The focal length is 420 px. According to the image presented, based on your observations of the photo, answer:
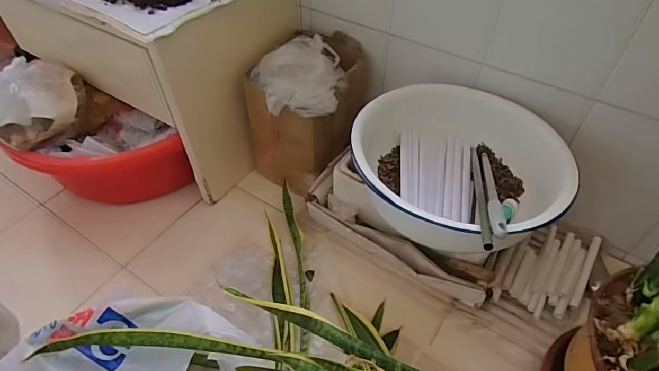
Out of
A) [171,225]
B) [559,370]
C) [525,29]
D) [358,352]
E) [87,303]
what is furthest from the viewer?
[171,225]

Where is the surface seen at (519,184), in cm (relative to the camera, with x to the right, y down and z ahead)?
(34.5, -0.1, 75.9)

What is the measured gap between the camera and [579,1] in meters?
0.673

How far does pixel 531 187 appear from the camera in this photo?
2.448 feet

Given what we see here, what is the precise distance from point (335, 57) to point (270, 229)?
40.4 cm

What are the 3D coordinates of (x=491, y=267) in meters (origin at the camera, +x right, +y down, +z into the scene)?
(0.307, 0.155, 0.792)

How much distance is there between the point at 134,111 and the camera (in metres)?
0.900

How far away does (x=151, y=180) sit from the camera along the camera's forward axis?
0.916 meters

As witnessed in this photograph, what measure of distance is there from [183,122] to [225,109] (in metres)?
0.098

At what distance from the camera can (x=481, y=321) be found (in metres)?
0.795

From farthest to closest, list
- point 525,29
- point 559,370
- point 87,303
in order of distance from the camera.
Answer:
point 87,303 → point 525,29 → point 559,370

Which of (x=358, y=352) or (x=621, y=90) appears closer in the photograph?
(x=358, y=352)

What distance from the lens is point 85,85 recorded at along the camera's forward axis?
93.5 centimetres

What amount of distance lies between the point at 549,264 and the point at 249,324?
1.989 ft

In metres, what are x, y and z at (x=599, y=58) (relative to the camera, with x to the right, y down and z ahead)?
(0.449, -0.211, 0.697)

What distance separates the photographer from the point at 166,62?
0.710m

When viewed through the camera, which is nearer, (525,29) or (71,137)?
(525,29)

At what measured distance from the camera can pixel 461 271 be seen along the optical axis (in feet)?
2.613

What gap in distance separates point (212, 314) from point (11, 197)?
0.843 m

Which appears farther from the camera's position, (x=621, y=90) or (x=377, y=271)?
(x=377, y=271)

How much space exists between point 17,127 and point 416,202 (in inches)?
30.33

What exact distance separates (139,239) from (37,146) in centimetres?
27.1

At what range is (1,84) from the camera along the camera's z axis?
823mm
